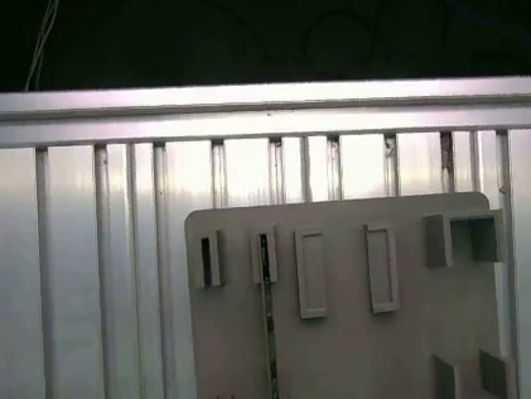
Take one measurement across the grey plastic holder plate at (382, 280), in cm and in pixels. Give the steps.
True span ≈ 20.5 cm
Opposite edges: (196, 352), (497, 331)
Span in pixels = √((497 - 196)² + (352 - 331)²) = 302 px
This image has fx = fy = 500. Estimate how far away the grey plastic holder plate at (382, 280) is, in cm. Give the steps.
Distance = focal length · true span / span in pixels = 500 · 20.5 / 302 = 33.9 cm
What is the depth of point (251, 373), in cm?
33.3
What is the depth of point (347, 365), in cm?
33.5
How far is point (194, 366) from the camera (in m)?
0.34
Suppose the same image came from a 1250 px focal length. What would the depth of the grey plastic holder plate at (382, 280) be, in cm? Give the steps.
Distance = focal length · true span / span in pixels = 1250 · 20.5 / 302 = 84.9 cm
